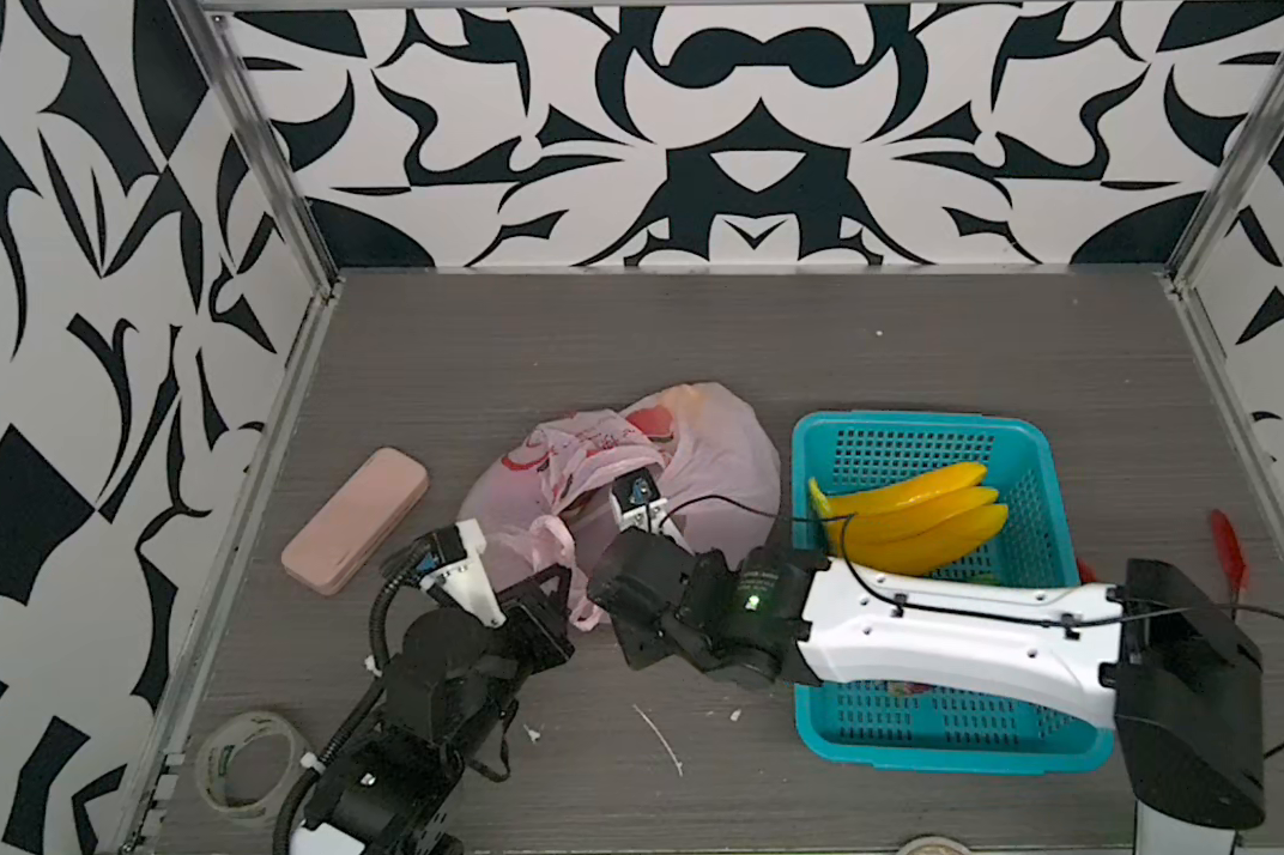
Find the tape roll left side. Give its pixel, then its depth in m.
(230, 731), 0.814 m
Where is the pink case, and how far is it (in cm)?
(332, 546), 94.4 cm
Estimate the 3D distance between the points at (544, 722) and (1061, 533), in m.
0.527
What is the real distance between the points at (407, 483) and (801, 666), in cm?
59.2
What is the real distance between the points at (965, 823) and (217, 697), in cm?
71.2
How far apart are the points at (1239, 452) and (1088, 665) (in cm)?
76.4
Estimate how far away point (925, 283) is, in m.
1.279
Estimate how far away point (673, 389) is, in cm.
103.1
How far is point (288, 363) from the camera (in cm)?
121.6
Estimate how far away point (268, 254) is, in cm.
115.4
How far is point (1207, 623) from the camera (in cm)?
48.9
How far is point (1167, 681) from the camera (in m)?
0.448
